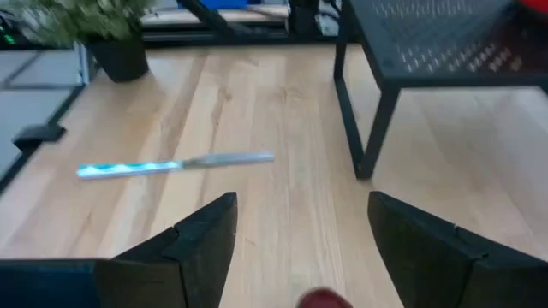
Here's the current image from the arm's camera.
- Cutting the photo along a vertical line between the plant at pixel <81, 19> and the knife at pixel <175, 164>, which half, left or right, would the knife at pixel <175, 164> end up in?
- Right
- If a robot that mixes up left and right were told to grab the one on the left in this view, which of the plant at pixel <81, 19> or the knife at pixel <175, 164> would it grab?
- The knife
